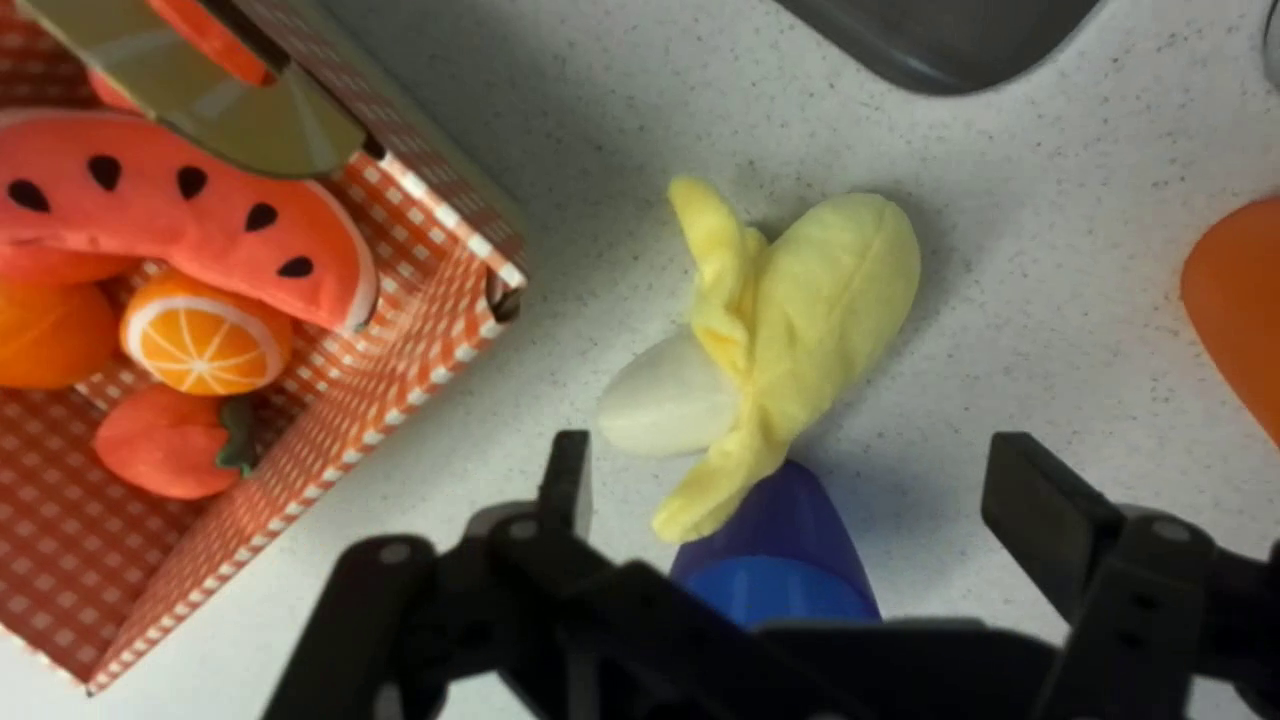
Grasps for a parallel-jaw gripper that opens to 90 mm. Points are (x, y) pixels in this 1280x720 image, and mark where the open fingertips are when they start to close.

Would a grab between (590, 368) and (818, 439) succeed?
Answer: Yes

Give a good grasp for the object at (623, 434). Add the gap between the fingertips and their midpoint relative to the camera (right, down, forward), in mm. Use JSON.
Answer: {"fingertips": [[597, 345], [834, 429]], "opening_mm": 83, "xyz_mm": [24, 8, 242]}

